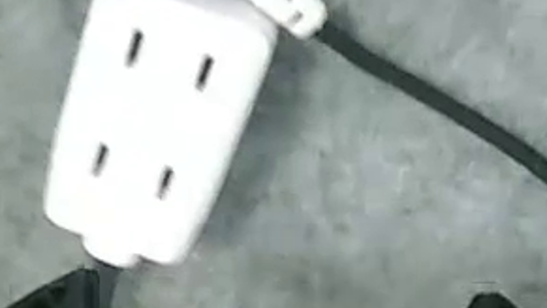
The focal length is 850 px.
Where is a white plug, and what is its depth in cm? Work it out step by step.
Pixel: (173, 51)
Edge pixels: (69, 91), (235, 147)
Apparent size = √((235 − 69)² + (147 − 91)²) = 175 px
True size ≈ 3.1 cm
Depth = focal length × true size ÷ apparent size = 850 × 3.1 ÷ 175 = 15.1 cm
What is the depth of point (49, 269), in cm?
18.8
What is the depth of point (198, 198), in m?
0.154
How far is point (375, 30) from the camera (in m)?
0.151
